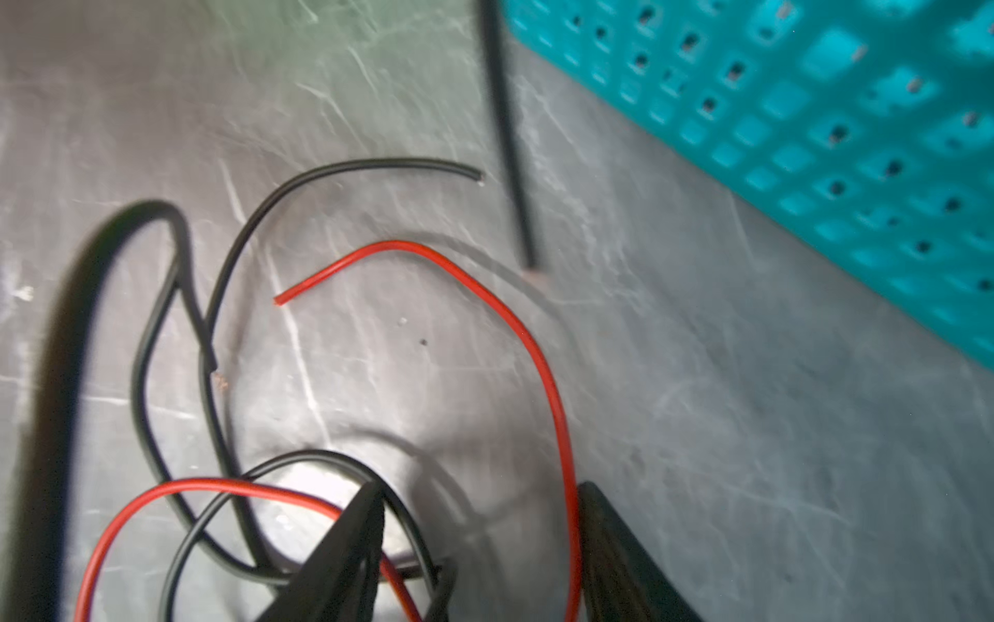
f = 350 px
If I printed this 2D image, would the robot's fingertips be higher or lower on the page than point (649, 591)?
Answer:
higher
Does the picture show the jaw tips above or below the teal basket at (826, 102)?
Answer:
below
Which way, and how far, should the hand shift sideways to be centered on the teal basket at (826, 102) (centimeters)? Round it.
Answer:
right: 6 centimetres
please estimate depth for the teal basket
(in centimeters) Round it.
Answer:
7 centimetres
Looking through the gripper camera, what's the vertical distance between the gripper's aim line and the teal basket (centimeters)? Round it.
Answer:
up: 9 centimetres
